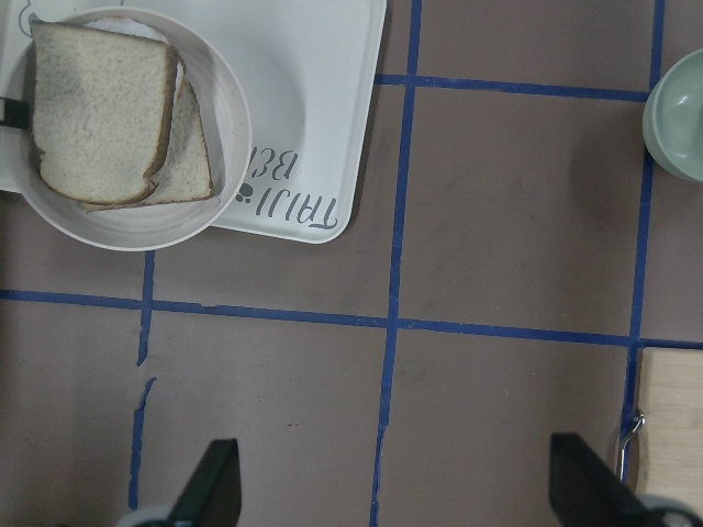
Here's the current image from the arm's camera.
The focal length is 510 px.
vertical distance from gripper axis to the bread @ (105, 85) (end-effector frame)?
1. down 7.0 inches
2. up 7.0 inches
2

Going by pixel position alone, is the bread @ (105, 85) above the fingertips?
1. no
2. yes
2

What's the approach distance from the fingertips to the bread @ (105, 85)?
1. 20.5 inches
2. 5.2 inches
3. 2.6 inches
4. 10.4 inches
4

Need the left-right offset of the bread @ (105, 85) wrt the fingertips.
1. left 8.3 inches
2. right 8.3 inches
1

